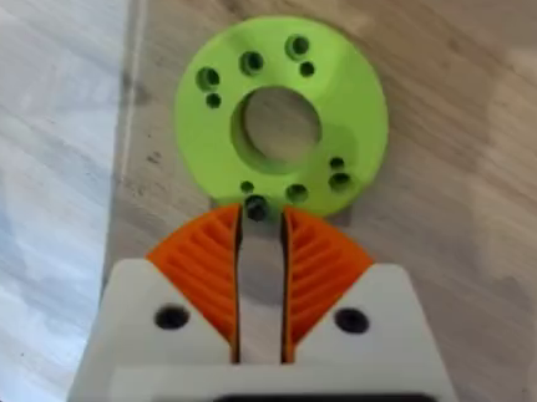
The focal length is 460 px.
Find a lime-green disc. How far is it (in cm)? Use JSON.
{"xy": [344, 98], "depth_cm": 18.6}
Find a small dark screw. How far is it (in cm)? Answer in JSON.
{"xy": [256, 207], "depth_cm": 20.0}
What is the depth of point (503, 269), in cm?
20.6
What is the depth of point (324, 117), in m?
0.188
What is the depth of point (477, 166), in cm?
19.3
